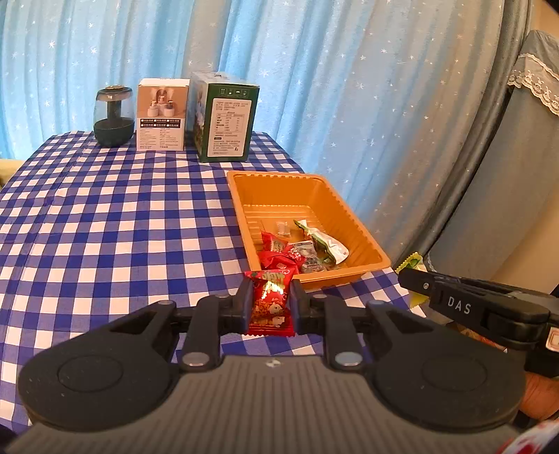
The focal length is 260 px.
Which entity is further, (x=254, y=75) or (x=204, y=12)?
(x=254, y=75)

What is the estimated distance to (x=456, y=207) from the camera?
107.9cm

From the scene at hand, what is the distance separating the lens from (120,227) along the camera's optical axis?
15.42 inches

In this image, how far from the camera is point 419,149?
1.046 meters

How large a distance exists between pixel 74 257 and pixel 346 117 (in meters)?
0.960

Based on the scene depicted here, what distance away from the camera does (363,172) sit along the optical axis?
3.564ft

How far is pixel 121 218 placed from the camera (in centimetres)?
40.9

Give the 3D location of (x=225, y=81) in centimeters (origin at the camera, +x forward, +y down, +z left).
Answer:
(53.8, -33.2, 11.4)

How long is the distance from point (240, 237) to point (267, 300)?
1.029ft

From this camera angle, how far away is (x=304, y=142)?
99.3 cm

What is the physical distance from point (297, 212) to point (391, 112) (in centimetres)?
71.9

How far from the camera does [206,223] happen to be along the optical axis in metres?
0.454

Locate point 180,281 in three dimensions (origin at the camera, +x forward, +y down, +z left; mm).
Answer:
(342, 82, 132)

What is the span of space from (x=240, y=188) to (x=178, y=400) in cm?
46.9

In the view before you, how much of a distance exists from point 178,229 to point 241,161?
30.7cm

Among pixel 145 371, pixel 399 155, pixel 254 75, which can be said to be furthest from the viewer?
pixel 399 155

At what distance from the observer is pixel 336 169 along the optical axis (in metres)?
1.060

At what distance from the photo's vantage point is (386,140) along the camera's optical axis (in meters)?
1.005

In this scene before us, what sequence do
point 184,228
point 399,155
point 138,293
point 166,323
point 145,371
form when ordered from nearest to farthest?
point 145,371, point 166,323, point 138,293, point 184,228, point 399,155

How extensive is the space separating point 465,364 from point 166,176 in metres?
0.590

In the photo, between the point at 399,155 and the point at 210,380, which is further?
the point at 399,155

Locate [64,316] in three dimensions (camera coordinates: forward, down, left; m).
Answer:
(0.238, 0.122, 0.271)

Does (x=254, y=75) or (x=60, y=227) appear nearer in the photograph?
(x=60, y=227)
